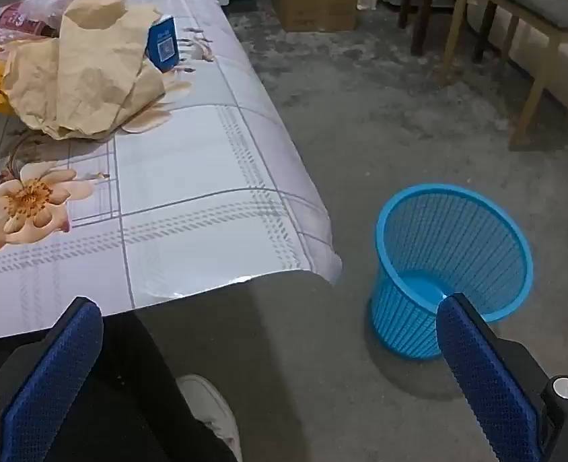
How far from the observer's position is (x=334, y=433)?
609 millimetres

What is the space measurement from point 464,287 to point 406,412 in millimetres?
259

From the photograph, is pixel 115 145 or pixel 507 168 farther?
pixel 507 168

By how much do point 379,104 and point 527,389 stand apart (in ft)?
3.940

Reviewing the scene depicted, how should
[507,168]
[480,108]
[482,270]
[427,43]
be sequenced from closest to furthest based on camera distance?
[482,270] < [507,168] < [480,108] < [427,43]

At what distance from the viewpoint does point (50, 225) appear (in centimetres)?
22.1

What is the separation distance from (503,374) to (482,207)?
2.137 feet

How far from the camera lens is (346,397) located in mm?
647

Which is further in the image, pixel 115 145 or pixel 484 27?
pixel 484 27

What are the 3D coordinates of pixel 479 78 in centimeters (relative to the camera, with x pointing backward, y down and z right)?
(-133.2, -54.3, 72.7)

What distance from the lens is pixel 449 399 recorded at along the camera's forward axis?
0.645 meters

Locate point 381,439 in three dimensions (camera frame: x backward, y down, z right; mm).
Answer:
(-604, 342, 159)

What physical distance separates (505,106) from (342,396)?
1.117 m

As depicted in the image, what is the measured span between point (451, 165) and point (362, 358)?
594 mm

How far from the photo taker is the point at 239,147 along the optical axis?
282mm

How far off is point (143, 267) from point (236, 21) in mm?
1519

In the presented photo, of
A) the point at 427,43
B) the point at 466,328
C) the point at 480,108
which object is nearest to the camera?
the point at 466,328

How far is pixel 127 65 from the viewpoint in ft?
0.930

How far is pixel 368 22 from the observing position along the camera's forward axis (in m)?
1.550

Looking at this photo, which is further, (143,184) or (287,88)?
(287,88)

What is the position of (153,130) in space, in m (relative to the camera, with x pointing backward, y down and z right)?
(-0.284, -0.072, -0.094)

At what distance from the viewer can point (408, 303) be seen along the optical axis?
565 millimetres

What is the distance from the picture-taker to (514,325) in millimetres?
734
